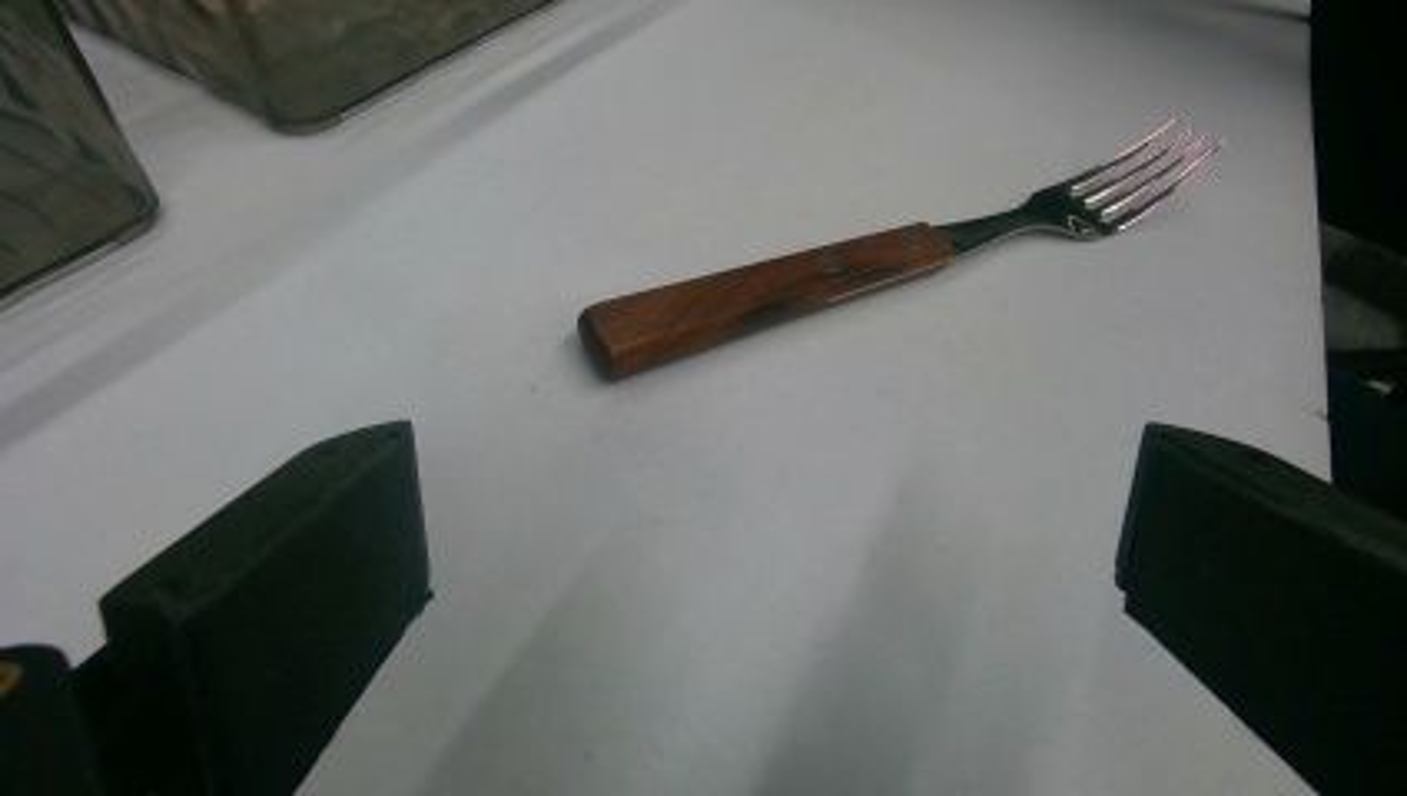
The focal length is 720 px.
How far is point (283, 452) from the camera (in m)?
0.134
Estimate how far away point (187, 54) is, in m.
0.187
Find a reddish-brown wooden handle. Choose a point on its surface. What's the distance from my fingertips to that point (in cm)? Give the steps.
Where the fingertips would meet: at (765, 445), depth ≈ 11.4 cm
Reddish-brown wooden handle: at (652, 326), depth ≈ 15.4 cm
Ahead = object depth - fingertip depth = 15.4 - 11.4 = 4.0 cm
Right of the fingertips ≈ -2.1 cm
Down from the fingertips ≈ -2.3 cm
Distance = √(ahead² + right² + down²) = √(4.0² + (-2.1)² + (-2.3)²) = 5.1 cm
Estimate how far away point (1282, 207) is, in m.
0.240
